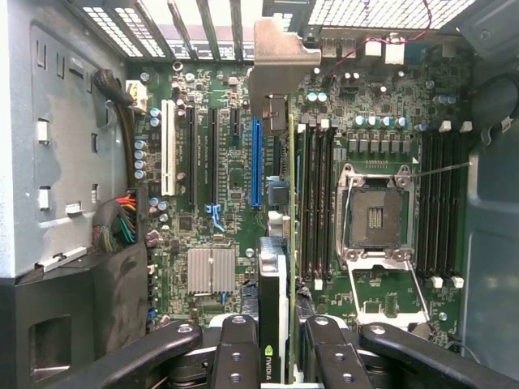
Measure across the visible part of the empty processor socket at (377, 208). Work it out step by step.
Real size ≈ 5.9 cm
Opposite edges: (377, 187), (377, 248)
Size in the image = 248 - 187 = 61 px
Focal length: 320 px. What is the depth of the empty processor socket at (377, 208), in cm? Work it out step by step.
Depth = focal length · real size / size in the image = 320 · 5.9 / 61 = 31.0 cm
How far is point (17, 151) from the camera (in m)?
0.161
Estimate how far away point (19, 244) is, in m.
0.163
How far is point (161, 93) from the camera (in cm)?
29.7
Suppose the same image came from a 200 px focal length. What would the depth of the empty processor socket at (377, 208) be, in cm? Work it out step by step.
Depth = focal length · real size / size in the image = 200 · 5.9 / 61 = 19.3 cm
